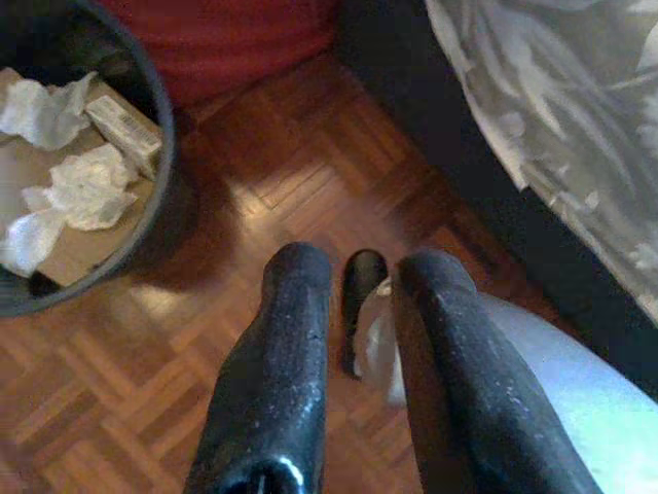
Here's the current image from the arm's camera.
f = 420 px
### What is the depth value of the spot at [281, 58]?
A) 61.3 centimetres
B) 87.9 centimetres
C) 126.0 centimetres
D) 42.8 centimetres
A) 61.3 centimetres

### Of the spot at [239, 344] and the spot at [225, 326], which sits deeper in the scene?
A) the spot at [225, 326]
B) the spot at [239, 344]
A) the spot at [225, 326]

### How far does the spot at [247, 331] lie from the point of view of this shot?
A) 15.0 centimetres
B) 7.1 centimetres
B) 7.1 centimetres

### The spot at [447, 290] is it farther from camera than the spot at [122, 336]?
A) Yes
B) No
B) No

